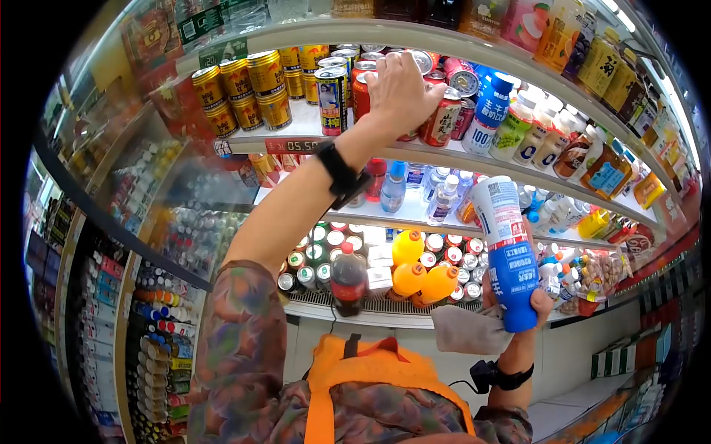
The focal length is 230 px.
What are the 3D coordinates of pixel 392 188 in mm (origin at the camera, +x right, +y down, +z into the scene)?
(54, -101, 582)

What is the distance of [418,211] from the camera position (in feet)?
2.178

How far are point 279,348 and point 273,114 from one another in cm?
41.8

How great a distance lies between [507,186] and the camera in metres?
0.220

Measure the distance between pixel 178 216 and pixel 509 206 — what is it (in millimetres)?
1141

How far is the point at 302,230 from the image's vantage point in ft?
0.792

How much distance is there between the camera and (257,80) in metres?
0.312

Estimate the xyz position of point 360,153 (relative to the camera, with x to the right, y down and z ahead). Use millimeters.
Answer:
(-12, -78, 233)

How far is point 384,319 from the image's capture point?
781 mm

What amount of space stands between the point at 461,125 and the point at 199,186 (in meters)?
1.114

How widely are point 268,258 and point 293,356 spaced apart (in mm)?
1295

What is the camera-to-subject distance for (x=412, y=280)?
2.031 feet

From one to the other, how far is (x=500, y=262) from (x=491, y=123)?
0.872 feet

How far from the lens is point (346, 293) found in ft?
2.044

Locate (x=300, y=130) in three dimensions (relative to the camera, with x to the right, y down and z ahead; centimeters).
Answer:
(-14.8, -20.2, 43.0)

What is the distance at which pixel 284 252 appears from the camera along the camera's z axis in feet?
0.791

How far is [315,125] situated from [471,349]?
0.486 meters

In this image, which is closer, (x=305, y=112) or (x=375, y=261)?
(x=305, y=112)

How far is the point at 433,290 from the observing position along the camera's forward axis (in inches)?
24.29
